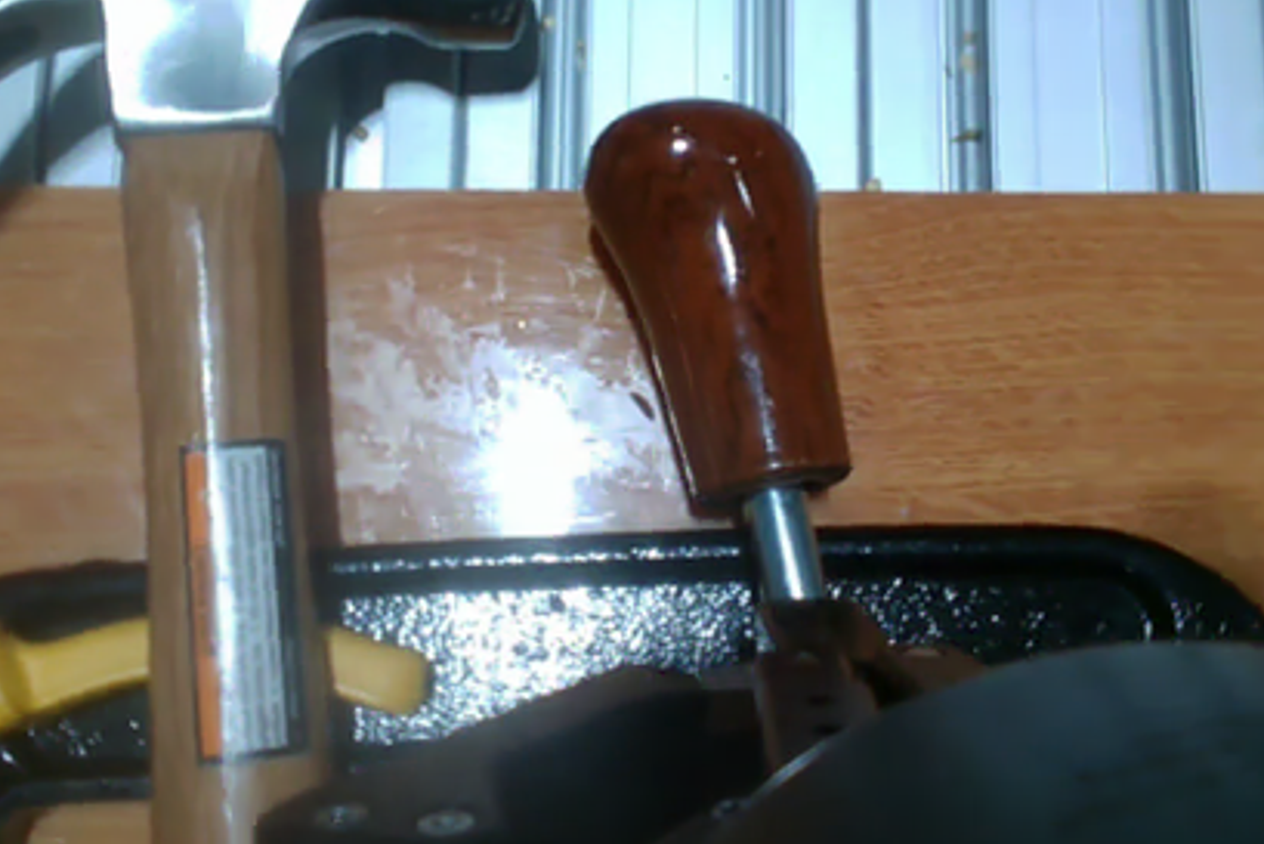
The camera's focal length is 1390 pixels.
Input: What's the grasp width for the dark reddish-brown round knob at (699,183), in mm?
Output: 34 mm
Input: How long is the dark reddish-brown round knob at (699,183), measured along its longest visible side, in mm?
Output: 71 mm
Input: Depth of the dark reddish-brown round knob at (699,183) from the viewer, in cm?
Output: 25.2 cm
